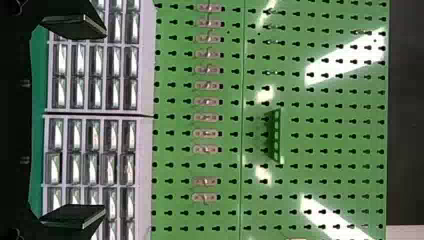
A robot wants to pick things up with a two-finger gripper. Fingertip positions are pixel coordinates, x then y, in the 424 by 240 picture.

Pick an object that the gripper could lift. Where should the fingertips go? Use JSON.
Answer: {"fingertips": [[267, 141], [289, 128]]}

